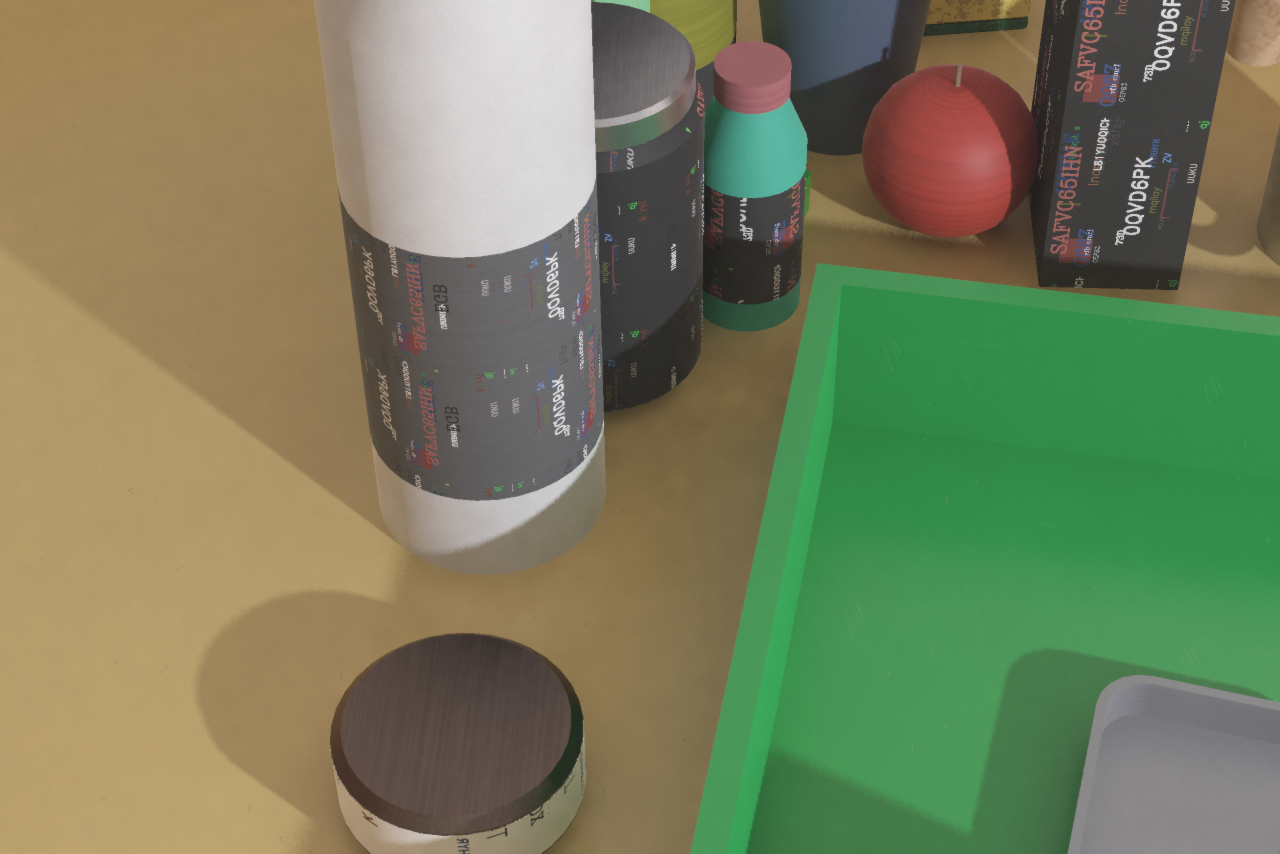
How far away does the can at pixel x=459, y=749 sit from the point where this was shot? Answer in mm.
764
distance camera the bottle at pixel x=752, y=190
Answer in mm.
910
What's the distance from my viewpoint to the spot at x=781, y=844? Answer in mm.
774
what is distance between the spot at x=719, y=530 and the spot at x=781, y=844
Answer in mm.
148
Let me know the depth of the spot at x=1031, y=27. Answer in mm.
1116
Is the camera more than 400 millimetres away from the spot at x=751, y=121? Write 1 for yes and 0 for no.
1
Let me check the distance from the can at pixel x=459, y=749 to the spot at x=751, y=121. Answer in mm.
280
Tell me the distance from the camera to the spot at x=747, y=149. Answer in mm.
900
